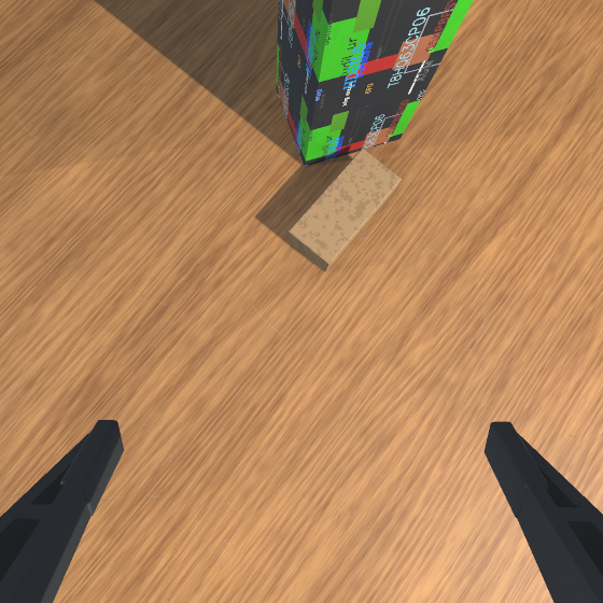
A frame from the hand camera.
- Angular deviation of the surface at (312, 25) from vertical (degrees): 0
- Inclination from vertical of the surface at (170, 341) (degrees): 90
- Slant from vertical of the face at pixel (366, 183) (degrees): 90
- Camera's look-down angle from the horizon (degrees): 78
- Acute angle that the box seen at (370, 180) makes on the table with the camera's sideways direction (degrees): 51
